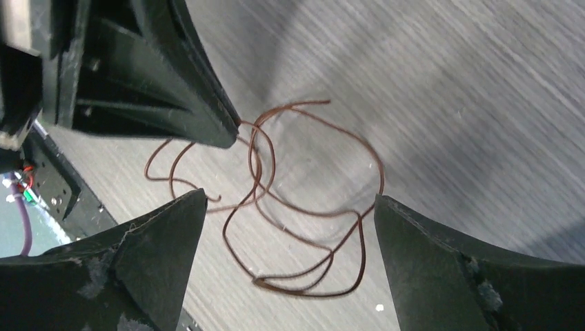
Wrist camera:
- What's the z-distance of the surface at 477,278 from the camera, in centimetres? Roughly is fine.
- Looks like 7 centimetres.
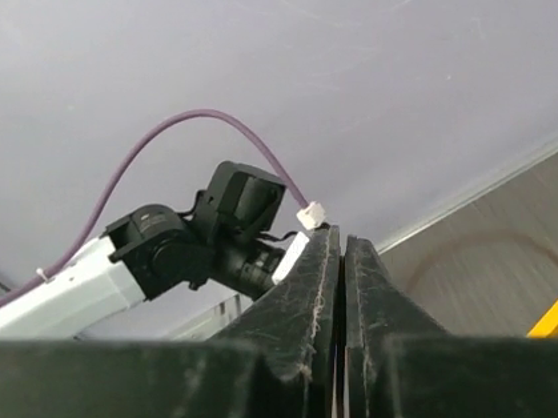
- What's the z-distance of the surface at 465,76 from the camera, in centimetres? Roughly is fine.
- Looks like 80 centimetres.
